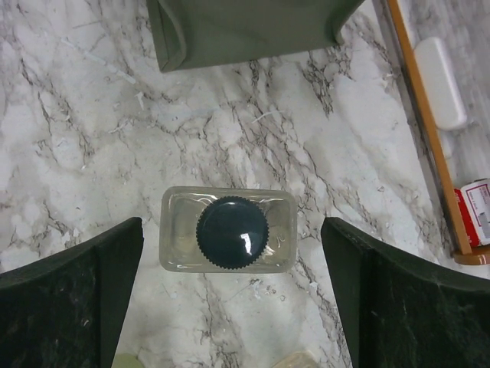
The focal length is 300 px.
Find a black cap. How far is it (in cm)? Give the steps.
Pixel: (232, 231)
Endpoints: (232, 196), (232, 268)
Apparent size = 268 - 196 = 72 px
Physical size ≈ 3.4 cm
Depth = focal length * physical size / apparent size = 300 * 3.4 / 72 = 14.2 cm
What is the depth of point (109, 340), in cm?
11.0
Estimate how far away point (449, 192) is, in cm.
32.9
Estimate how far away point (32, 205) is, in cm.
30.0
